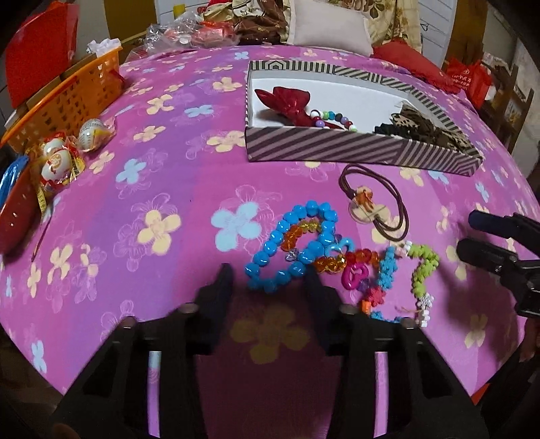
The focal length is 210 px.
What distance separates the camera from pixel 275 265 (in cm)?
13.2

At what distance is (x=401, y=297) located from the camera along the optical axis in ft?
0.39

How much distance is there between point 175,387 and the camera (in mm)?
41

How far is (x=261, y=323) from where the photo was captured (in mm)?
113

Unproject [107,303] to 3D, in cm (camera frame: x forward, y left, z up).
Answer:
(11.2, 11.8, -6.0)

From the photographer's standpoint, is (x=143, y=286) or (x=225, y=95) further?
(x=225, y=95)

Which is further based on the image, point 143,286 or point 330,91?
point 330,91

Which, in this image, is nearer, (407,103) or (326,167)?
(326,167)

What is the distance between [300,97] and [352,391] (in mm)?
263

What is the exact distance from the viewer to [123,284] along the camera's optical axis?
0.12 metres

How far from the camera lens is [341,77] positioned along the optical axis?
11.39 inches

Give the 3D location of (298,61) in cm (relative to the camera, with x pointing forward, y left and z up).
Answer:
(27.1, -5.3, 26.6)

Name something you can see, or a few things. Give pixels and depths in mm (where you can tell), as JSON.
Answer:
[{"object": "blue bead bracelet", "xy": [290, 247]}, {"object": "orange basket", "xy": [68, 101]}, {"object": "striped shallow box", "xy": [354, 149], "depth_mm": 168}, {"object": "red bow", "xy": [287, 101], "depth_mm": 205}, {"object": "red bowl", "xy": [17, 216]}, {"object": "wooden charm", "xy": [371, 206], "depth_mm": 152}]

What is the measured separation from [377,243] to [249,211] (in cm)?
10.0

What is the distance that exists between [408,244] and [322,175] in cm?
9.4

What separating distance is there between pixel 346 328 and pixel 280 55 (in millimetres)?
596

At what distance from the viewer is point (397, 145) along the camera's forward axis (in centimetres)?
16.0

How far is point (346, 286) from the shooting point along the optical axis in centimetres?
12.2
